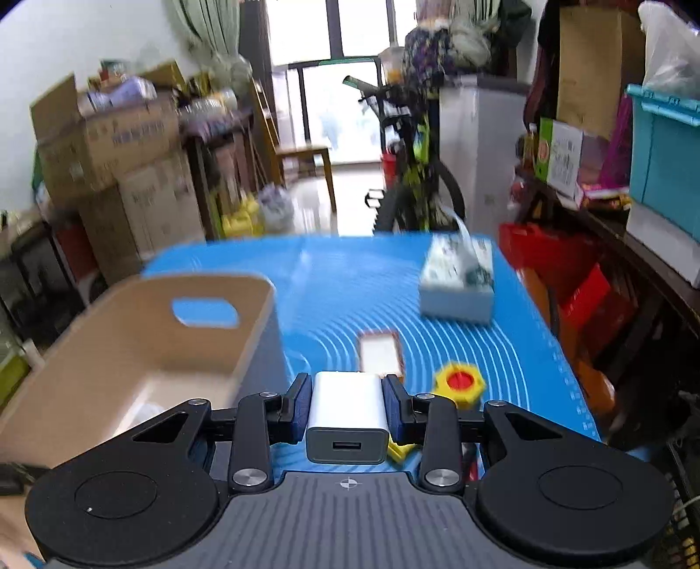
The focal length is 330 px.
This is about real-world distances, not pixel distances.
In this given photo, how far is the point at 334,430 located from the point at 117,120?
1.058m

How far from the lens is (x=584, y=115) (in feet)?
2.160

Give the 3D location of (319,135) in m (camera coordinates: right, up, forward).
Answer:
(-0.298, 1.653, 2.840)

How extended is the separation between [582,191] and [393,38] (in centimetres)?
260.7

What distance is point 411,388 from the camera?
0.315 meters

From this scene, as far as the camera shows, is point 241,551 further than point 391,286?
No

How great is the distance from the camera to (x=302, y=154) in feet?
5.935

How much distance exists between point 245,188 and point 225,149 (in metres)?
0.340

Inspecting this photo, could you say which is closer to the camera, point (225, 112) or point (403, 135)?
point (403, 135)

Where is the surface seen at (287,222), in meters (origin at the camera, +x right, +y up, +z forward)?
(-0.357, 0.485, 1.792)

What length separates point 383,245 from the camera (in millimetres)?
569

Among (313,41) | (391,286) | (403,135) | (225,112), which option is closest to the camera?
(391,286)

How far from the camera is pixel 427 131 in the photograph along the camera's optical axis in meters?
1.168

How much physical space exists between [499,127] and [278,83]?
71.72 inches

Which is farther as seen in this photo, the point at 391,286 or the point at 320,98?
the point at 320,98

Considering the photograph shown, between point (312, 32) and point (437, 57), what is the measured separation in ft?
4.918

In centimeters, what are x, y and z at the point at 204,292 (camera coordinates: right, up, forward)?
(-14.3, 1.5, 29.8)

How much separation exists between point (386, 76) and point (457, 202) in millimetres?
1469

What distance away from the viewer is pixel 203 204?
1.217m

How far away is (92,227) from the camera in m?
0.821

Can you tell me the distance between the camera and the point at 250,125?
1679mm

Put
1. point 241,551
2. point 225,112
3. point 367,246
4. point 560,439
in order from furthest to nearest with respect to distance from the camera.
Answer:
1. point 225,112
2. point 367,246
3. point 560,439
4. point 241,551

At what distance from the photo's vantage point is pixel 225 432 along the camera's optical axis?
84 mm
